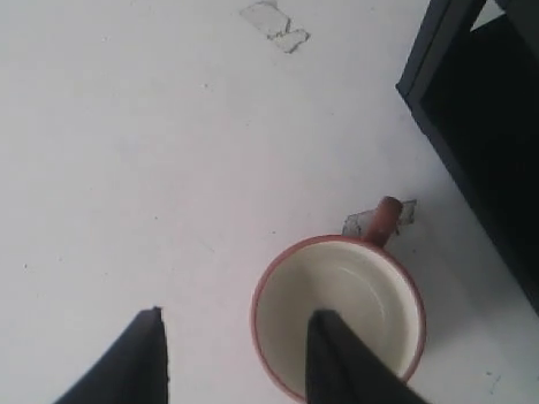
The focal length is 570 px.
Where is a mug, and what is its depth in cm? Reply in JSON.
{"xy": [356, 284], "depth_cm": 35.4}
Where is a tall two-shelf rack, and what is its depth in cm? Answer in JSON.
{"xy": [519, 123], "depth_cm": 35.2}
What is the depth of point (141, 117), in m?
0.405
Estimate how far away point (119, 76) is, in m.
0.416
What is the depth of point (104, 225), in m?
0.390
